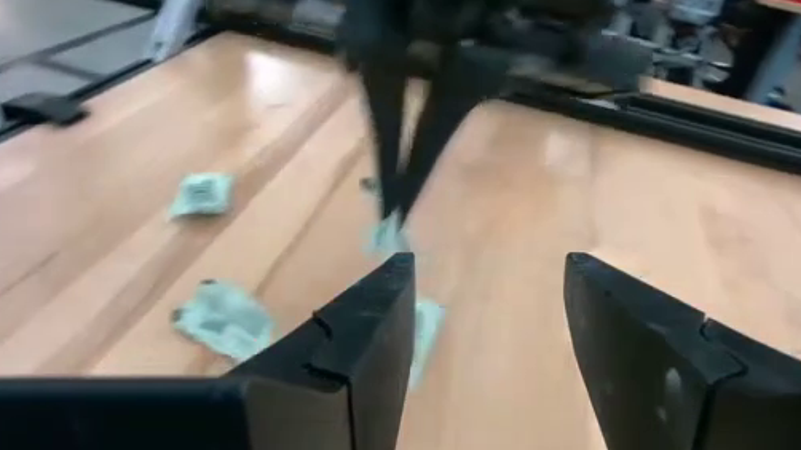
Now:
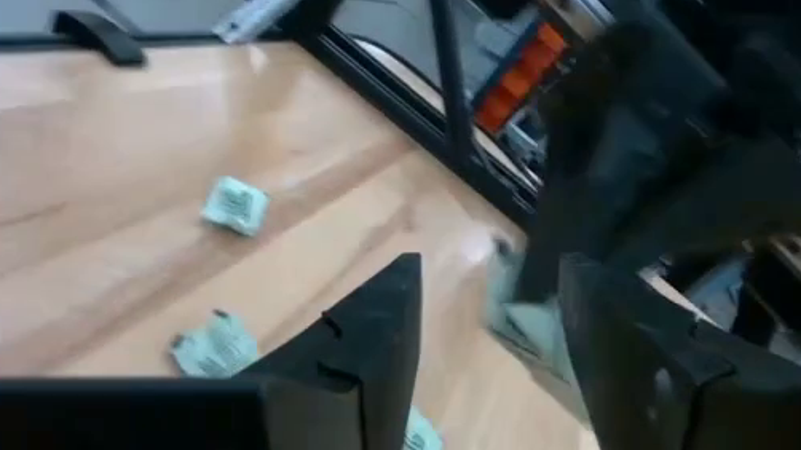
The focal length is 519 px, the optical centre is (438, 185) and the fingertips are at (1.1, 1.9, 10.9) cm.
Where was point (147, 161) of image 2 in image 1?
[115, 190]
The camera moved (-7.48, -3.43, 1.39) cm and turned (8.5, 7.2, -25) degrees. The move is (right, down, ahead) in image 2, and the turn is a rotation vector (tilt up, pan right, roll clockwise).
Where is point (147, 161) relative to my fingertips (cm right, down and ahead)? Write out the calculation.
Same point in image 1: (115, 190)
Lens distortion: small
Without the rotation = (115, 190) rotated by (-8.5, -7.2, 25) degrees = (36, 105)
Shift in x = 36 - 147 = -111 px
Pixels from centre = 36 - 438 = -402 px
Depth = (focal length * move right - pixels from centre * move ahead) / shift = (519 * (-7.48) - (-402) * 1.39) / (-111) = (-3882.12 - (-558.78)) / (-111) = -3323.34 / (-111) = 29.9 cm
Right of the camera = (x - centre x) * depth / focal length = (147 - 438) * 29.9 / 519 = -16.8 cm
Down from the camera = (y - centre y) * depth / focal length = (161 - 185) * 29.9 / 519 = -1.4 cm
Offset = (right, down, depth) - fingertips = (-16.8, -1.4, 29.9) - (1.1, 1.9, 10.9) = (-17.9, -3.3, 19.0) cm
Between the fingers? no
